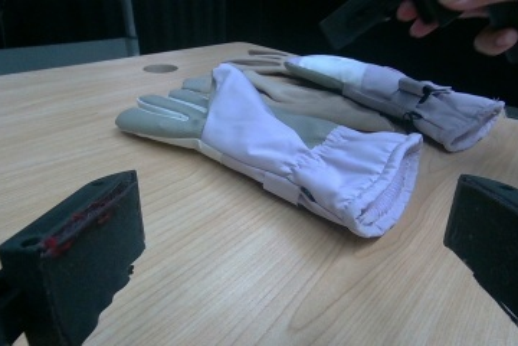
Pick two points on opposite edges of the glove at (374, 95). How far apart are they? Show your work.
Actual size ≈ 23.4 cm
Edges: (286, 69), (489, 130)
Size in pixels = √((489 - 286)² + (130 - 69)²) = 212 px
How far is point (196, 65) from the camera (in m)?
0.489
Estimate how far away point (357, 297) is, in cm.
15.3
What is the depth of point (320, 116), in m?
0.324
